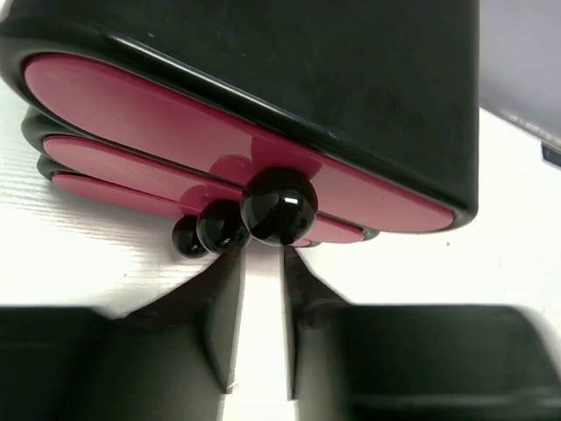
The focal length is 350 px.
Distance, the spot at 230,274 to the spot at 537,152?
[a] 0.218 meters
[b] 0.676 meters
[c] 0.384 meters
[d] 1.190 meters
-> b
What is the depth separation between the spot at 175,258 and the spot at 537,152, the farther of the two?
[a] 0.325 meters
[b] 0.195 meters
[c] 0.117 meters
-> a
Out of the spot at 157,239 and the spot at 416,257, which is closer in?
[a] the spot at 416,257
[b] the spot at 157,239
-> b
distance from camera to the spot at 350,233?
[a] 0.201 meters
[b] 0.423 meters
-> a
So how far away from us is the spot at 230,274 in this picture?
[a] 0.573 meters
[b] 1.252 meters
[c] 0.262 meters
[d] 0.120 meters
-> d
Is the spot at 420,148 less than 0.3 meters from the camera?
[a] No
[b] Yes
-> b
